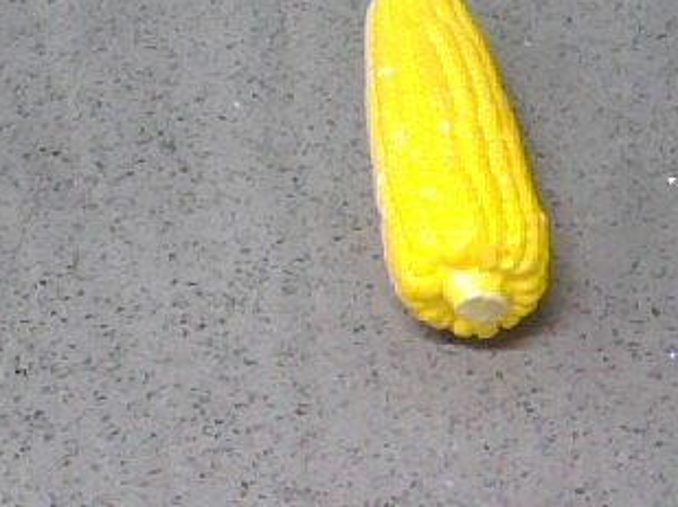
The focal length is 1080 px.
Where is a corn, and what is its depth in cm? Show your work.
Pixel: (457, 200)
Edges: (374, 158), (519, 134)
Size in the image = √((519 - 374)² + (158 - 134)²) = 147 px
True size ≈ 4.7 cm
Depth = focal length · true size / size in the image = 1080 · 4.7 / 147 = 34.5 cm
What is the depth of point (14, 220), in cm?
37.4
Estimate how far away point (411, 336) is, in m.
0.348
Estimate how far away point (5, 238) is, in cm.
36.9
